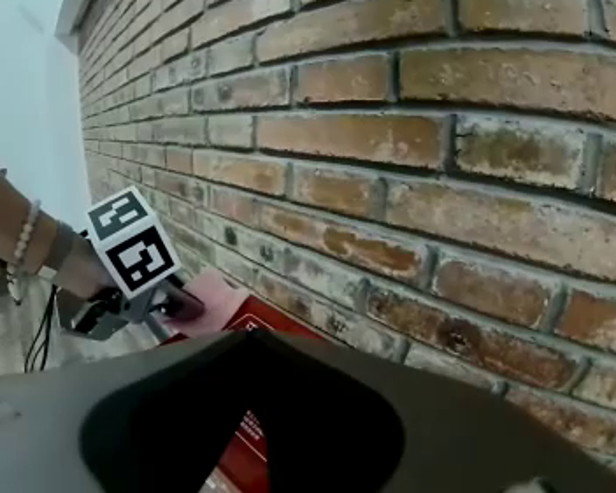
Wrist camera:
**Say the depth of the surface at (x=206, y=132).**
40.5 cm

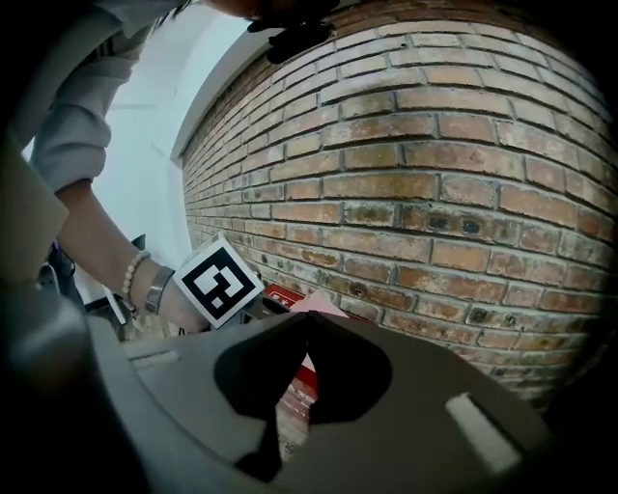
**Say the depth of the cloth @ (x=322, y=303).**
21.8 cm

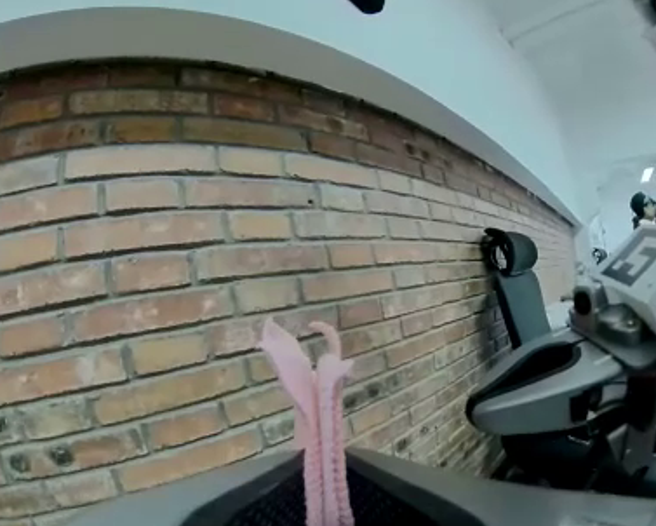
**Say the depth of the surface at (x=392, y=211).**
63.2 cm

